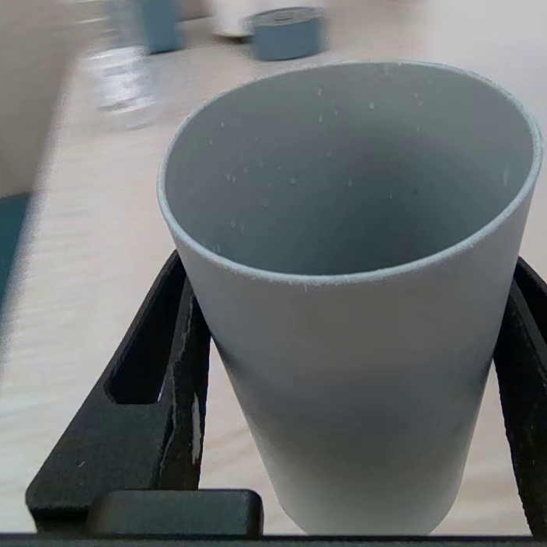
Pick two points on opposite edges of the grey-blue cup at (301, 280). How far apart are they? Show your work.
Real size ≈ 5.6 cm
Edges: (177, 249), (497, 329)
Size in pixels = √((497 - 177)² + (329 - 249)²) = 330 px
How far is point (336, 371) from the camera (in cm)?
7.9
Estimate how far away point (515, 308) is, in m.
0.095
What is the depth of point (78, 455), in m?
0.071
